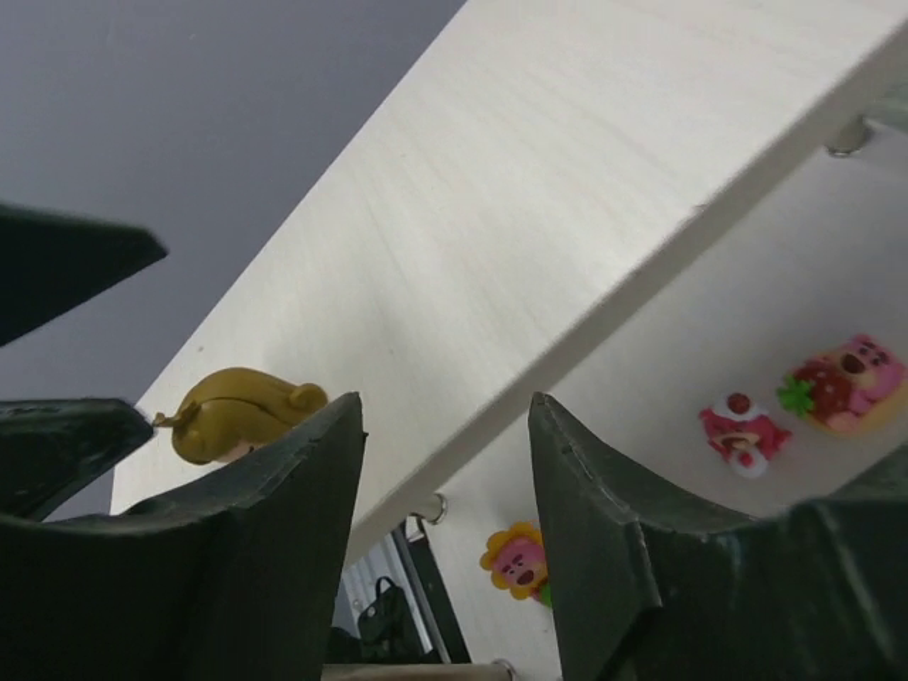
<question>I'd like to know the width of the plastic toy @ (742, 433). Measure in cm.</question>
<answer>5.3 centimetres.</answer>
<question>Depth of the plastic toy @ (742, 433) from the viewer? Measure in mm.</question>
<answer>341 millimetres.</answer>
